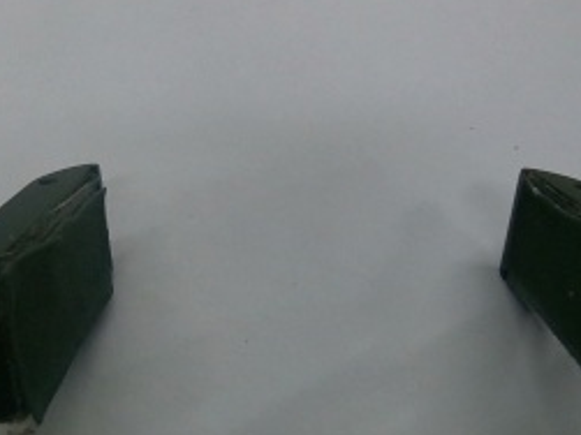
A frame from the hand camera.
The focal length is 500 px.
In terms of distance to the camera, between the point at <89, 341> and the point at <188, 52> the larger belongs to the point at <188, 52>.
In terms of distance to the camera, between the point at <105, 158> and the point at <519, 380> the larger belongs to the point at <105, 158>.
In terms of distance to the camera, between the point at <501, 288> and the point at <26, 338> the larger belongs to the point at <501, 288>.
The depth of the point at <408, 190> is 0.121 meters.
